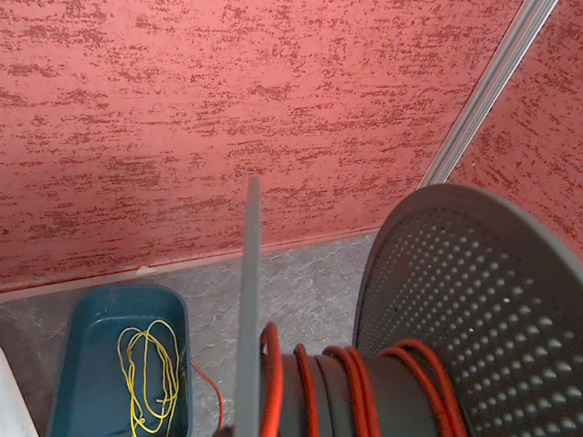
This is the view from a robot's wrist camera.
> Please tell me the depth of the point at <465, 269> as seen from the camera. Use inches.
I'd estimate 4.8in.
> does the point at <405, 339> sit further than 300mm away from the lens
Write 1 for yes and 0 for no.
0
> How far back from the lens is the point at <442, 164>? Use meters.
The depth is 0.893m.
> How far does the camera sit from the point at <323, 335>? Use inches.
About 27.2in.
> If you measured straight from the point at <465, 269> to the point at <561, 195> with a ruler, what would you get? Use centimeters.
Roughly 72.6cm.
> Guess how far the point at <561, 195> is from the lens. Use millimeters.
The point at <561, 195> sits about 724mm away.
